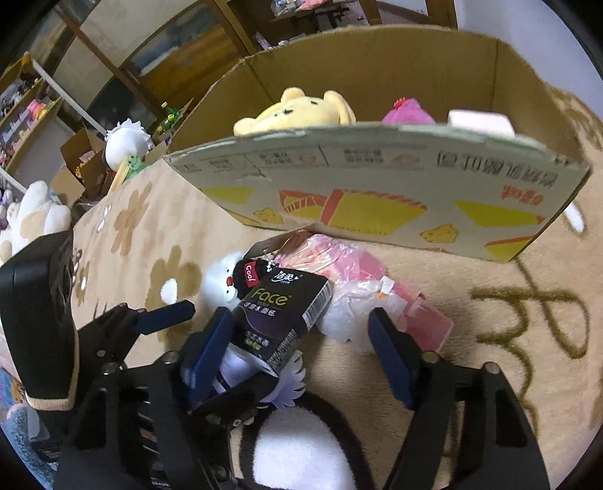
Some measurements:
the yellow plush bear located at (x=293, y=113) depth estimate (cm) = 14
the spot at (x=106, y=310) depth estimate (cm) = 29
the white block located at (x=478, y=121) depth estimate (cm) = 11
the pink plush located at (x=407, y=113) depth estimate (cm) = 14
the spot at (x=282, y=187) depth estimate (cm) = 13
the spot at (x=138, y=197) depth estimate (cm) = 38
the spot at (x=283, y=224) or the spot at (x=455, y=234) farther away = spot at (x=283, y=224)
